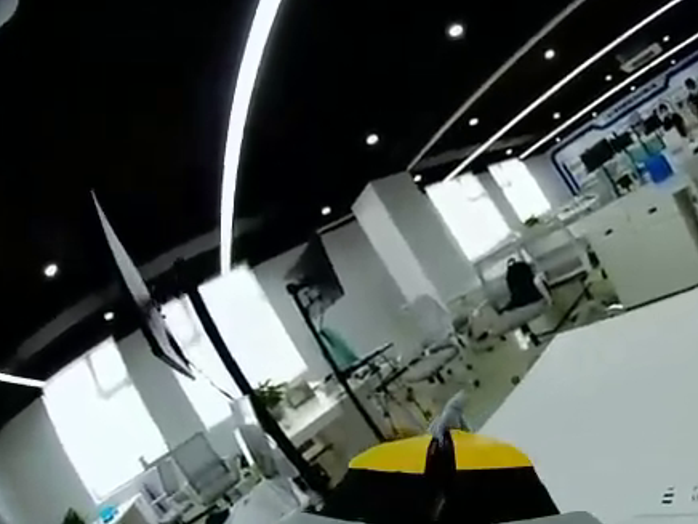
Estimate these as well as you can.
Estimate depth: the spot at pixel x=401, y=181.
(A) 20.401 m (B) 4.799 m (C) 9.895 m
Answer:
(B) 4.799 m
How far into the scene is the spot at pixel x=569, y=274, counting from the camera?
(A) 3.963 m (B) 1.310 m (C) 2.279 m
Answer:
(C) 2.279 m
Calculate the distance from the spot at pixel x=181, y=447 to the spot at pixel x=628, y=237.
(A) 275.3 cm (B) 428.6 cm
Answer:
(B) 428.6 cm
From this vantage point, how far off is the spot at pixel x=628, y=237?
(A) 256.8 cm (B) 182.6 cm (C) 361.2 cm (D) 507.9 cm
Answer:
(B) 182.6 cm
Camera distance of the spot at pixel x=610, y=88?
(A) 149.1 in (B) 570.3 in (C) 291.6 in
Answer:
(A) 149.1 in
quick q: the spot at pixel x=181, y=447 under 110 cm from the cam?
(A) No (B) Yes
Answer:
(A) No
